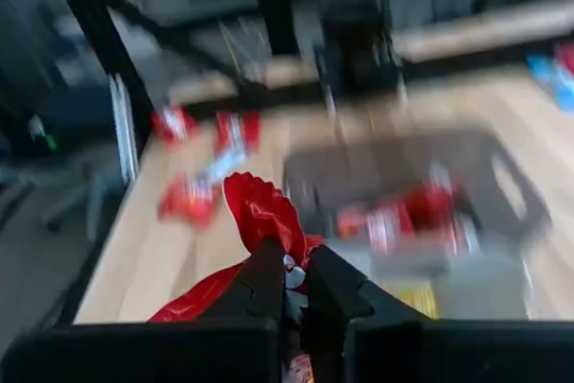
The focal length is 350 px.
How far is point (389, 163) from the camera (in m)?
0.37
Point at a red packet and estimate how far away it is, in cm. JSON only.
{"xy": [238, 127], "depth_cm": 54.4}
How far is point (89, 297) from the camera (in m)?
0.38
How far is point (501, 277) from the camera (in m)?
0.24
